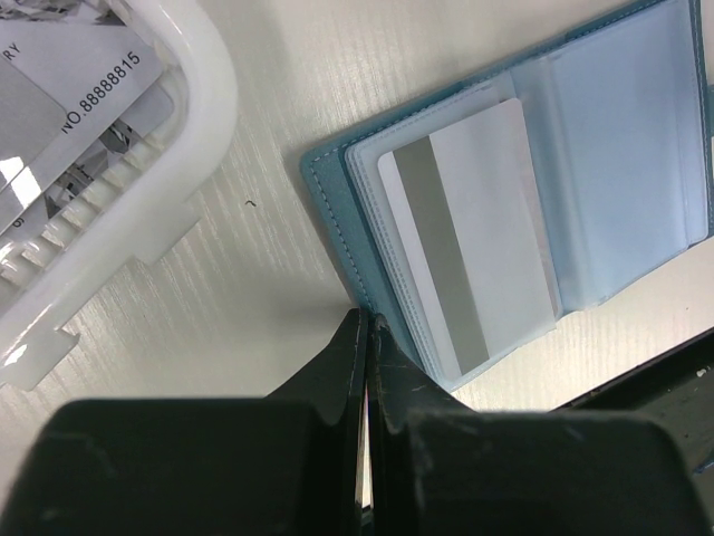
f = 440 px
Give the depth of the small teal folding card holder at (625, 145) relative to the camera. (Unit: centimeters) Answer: 15.8cm.
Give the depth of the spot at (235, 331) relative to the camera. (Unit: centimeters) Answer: 13.9cm.
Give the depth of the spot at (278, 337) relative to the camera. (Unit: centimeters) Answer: 14.4cm.
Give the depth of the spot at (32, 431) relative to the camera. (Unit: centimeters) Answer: 12.7cm.
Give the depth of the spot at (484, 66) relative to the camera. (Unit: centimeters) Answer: 14.1cm.
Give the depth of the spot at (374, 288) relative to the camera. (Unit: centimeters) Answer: 14.6cm.
